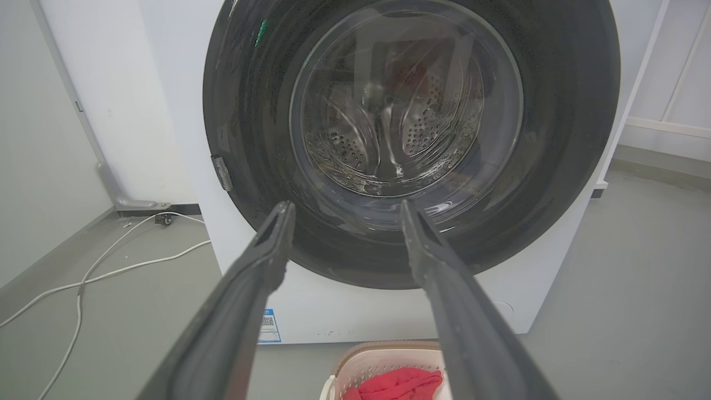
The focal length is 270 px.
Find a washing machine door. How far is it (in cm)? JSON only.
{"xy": [555, 138], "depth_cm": 33.4}
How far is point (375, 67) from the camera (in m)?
0.360
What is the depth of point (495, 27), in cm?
29.6
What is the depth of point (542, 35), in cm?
28.5
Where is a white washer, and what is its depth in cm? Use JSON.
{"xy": [183, 111], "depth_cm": 34.3}
